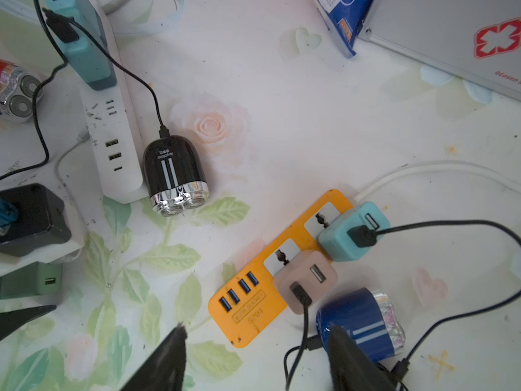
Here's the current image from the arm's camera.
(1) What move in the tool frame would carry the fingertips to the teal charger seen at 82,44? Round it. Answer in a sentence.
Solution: In the gripper frame, the offset from the fingertips to the teal charger seen at 82,44 is 6 inches left, 5 inches up and 7 inches forward.
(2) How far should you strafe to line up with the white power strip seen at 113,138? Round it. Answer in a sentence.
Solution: The horizontal offset in the image from the tool tip to the white power strip seen at 113,138 is 6 inches left.
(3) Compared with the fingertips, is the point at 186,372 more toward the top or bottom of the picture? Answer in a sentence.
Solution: The point at 186,372 is nearer the bottom of the picture than the fingertips.
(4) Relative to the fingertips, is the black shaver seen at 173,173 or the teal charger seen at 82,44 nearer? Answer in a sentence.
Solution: The fingertips lie closer to one of the black shaver seen at 173,173 and the teal charger seen at 82,44: the black shaver.
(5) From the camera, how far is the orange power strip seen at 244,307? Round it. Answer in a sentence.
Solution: The estimated depth of the orange power strip seen at 244,307 from the camera is 8 inches.
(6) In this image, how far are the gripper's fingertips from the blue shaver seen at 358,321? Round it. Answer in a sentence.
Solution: The blue shaver seen at 358,321 lies roughly 5 inches from the fingertips.
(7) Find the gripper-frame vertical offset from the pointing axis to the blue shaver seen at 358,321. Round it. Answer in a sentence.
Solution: In the tool frame, the vertical correction needed to align with the blue shaver seen at 358,321 is 3 inches down.
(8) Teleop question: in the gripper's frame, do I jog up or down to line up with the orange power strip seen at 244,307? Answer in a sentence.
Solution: In the end effector's frame, the vertical direction toward the orange power strip seen at 244,307 is down.
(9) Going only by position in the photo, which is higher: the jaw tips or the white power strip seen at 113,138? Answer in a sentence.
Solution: In the photo, the white power strip seen at 113,138 appears higher than the jaw tips.
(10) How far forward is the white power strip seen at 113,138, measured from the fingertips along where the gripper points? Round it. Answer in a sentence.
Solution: Along the gripper's pointing direction, the white power strip seen at 113,138 lies ahead of the fingertips by 7 inches.
